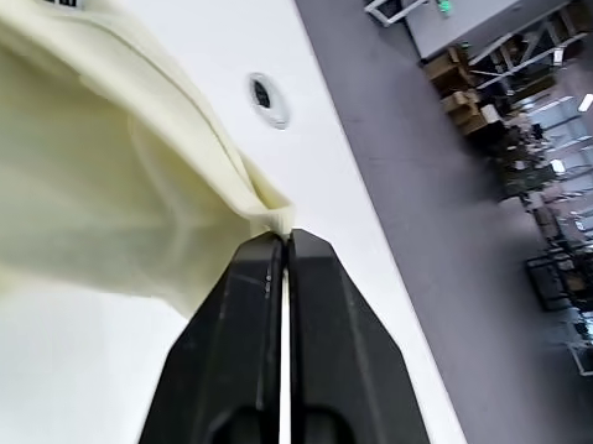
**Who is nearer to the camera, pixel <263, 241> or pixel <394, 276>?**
Pixel <263, 241>.

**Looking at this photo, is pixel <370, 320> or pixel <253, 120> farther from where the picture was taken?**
Pixel <253, 120>.

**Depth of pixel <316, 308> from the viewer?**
6.6 centimetres.

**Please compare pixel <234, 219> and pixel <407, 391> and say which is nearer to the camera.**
Pixel <407, 391>.

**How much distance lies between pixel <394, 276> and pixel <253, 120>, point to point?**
23.6 centimetres.

